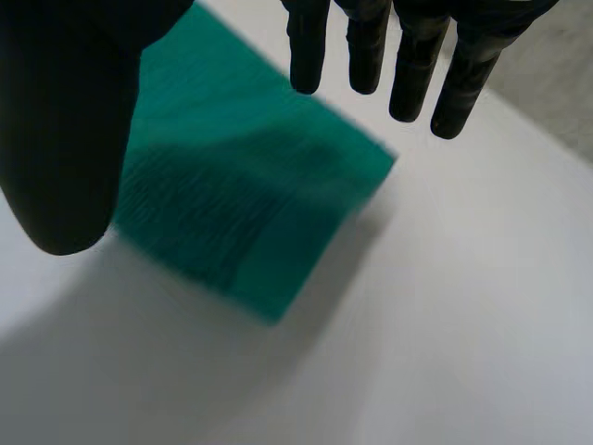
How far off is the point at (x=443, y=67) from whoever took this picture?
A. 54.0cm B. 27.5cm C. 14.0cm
A.
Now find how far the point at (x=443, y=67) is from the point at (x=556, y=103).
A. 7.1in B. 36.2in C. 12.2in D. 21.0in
A.
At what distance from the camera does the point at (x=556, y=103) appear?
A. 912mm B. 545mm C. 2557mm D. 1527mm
B.
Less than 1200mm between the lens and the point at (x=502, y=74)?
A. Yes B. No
A.
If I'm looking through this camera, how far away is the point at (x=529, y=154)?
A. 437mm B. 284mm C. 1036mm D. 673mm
A.
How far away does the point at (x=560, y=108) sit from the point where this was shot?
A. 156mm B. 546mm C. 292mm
B.
